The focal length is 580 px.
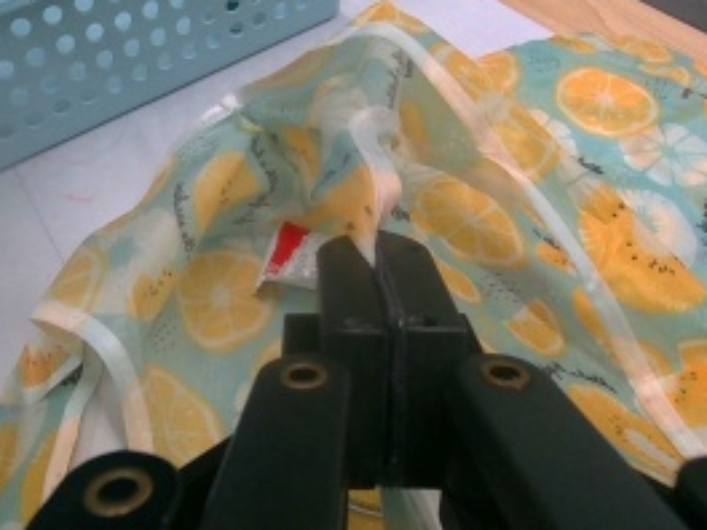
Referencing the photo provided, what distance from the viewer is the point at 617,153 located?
288 millimetres

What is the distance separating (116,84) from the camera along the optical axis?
0.295 meters

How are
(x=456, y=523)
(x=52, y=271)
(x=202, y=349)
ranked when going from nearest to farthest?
(x=456, y=523) → (x=202, y=349) → (x=52, y=271)

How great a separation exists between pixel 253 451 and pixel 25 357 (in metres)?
0.201

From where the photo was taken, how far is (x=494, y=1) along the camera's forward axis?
14.72 inches

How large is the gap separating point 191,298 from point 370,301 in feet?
0.546

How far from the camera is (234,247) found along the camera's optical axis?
25.5 centimetres

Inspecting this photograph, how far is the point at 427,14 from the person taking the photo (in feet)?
1.200

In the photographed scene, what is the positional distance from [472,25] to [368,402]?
33.1 centimetres

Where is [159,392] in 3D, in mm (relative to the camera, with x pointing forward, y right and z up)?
(218, -74, -48)

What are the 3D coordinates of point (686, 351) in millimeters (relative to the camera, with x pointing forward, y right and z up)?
(220, 121, -32)

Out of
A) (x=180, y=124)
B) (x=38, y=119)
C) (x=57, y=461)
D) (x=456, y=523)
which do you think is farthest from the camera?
(x=180, y=124)

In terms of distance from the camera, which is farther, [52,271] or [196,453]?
[52,271]

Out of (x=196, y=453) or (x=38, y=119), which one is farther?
(x=38, y=119)

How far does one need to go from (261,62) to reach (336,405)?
30.8 centimetres

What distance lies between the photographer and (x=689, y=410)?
21.3 centimetres

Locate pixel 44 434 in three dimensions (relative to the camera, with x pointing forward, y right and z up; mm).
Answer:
(207, -114, -63)

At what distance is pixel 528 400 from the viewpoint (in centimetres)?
7.0

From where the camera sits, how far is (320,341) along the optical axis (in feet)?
0.281

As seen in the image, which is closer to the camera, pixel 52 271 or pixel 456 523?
pixel 456 523

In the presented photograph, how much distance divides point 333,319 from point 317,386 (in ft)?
0.047

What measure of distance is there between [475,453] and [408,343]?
1.8cm

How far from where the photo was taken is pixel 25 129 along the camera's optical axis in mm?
279
